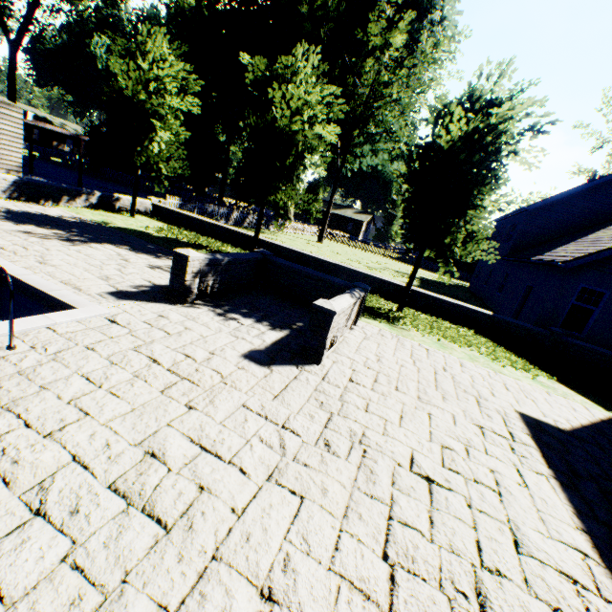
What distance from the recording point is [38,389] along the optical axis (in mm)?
3170

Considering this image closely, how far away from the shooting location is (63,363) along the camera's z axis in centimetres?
365

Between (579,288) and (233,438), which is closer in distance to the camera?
(233,438)

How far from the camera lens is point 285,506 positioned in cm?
269

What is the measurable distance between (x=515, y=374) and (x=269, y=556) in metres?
8.32

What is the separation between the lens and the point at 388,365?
6324 mm

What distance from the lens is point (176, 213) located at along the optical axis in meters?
16.5

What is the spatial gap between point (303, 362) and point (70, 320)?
3.64 meters

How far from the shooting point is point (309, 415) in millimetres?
4012

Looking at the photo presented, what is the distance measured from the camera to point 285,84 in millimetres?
10500

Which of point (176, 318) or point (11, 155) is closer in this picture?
point (176, 318)

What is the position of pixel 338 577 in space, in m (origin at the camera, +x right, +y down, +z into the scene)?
(0.24, 2.01, 2.27)

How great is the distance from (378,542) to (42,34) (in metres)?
101

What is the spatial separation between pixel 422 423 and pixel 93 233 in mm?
10941

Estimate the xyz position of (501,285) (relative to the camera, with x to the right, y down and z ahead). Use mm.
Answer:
(13021, -1369, 20375)

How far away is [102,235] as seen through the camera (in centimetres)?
1002

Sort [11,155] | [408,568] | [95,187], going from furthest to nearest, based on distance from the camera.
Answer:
[95,187] → [11,155] → [408,568]

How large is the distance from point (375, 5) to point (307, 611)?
38492 mm

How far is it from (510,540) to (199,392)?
3.65 meters

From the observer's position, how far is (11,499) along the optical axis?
85.0 inches

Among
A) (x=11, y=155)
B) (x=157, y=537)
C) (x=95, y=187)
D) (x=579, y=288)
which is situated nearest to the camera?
(x=157, y=537)

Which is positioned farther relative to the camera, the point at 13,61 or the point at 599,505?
the point at 13,61

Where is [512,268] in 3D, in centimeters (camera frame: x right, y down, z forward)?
(1301, -238, 1931)
